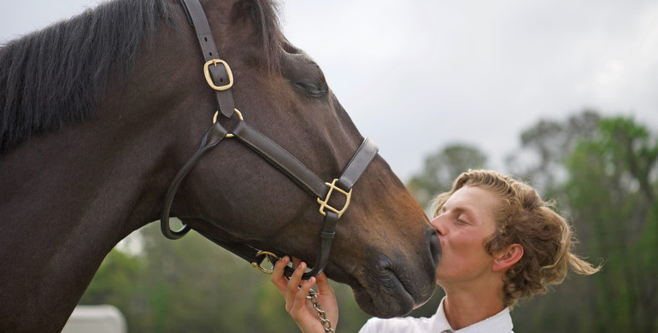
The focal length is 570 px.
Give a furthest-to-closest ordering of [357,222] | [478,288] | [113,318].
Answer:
1. [113,318]
2. [478,288]
3. [357,222]

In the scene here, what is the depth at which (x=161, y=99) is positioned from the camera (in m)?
2.25

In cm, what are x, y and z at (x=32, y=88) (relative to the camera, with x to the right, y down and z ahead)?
(-109, -29, 210)

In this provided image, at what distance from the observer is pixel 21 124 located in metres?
2.10

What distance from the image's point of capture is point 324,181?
246 cm

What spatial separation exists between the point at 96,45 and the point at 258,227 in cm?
95

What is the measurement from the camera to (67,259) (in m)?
2.10

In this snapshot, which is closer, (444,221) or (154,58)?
(154,58)

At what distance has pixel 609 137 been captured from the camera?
31.2 m

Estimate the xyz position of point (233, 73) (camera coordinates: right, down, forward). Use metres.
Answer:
(-0.39, -0.38, 2.35)

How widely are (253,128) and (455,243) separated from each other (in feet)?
5.10

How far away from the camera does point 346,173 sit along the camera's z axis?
2504 mm

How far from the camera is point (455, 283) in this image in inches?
133

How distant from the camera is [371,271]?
8.21ft

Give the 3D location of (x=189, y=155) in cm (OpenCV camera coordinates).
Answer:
(-56, -4, 228)

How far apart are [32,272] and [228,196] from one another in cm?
75

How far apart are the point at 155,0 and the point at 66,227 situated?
3.14 feet

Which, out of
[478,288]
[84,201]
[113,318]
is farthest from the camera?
[113,318]

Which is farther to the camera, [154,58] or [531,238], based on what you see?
[531,238]

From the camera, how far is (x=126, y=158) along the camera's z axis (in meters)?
2.22

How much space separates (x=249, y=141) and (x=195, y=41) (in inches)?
18.4

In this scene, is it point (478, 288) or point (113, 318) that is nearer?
point (478, 288)

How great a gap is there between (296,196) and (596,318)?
32119 mm
